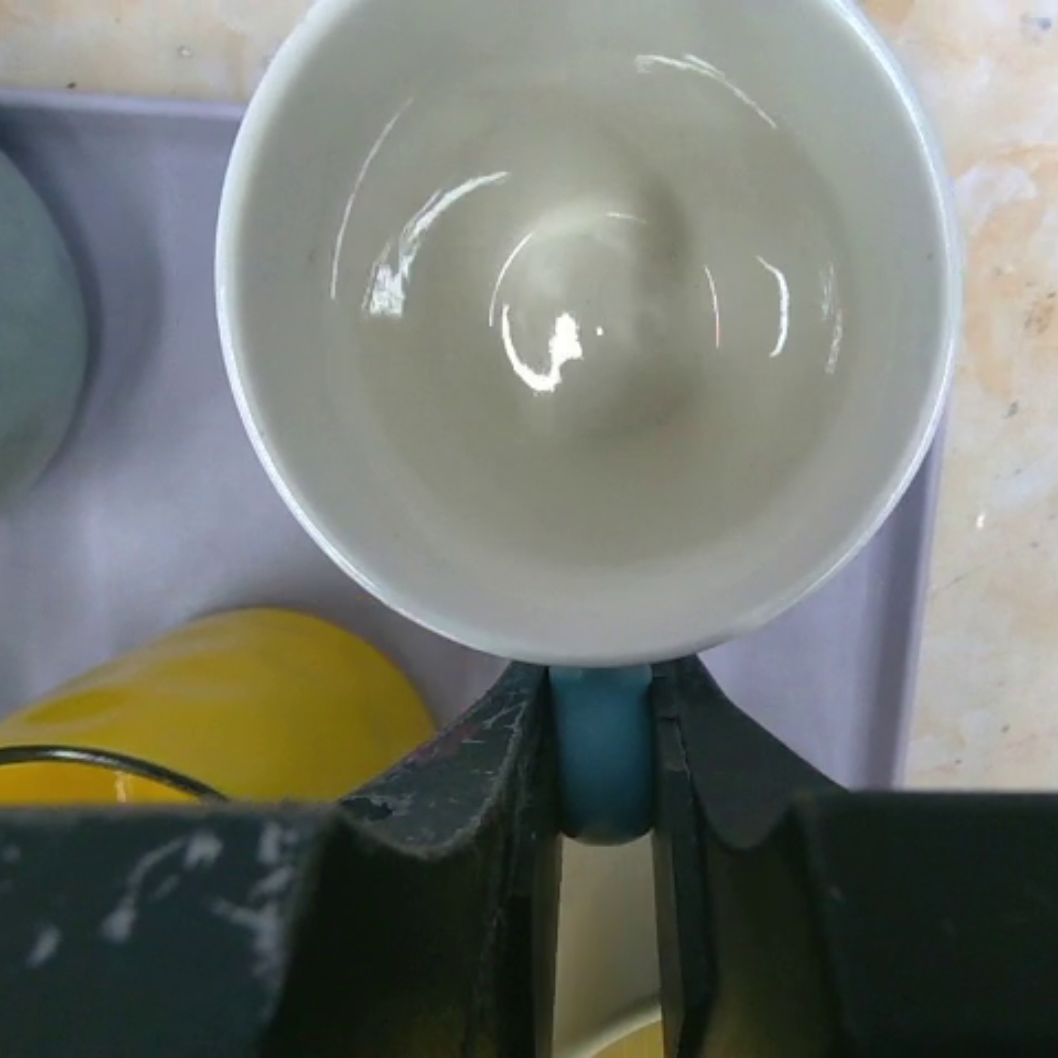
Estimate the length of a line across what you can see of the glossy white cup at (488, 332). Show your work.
Physical size ≈ 8.4 cm
Edge pixels: (221, 332), (955, 332)
Apparent size = 955 - 221 = 734 px
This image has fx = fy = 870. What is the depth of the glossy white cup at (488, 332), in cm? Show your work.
Distance from the camera = focal length · physical size / apparent size = 870 · 8.4 / 734 = 10.0 cm
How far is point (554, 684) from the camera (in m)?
0.115
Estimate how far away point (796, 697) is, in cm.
21.4
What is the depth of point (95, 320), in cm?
19.1
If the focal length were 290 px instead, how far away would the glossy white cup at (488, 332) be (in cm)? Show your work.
Distance from the camera = focal length · physical size / apparent size = 290 · 8.4 / 734 = 3.3 cm
